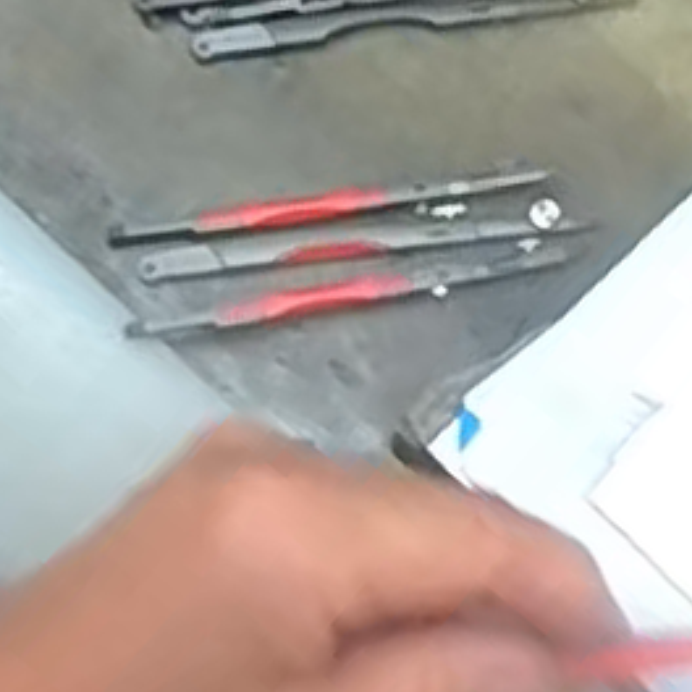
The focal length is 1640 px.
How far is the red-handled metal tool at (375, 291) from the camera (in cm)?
38.1
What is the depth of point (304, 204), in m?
0.386
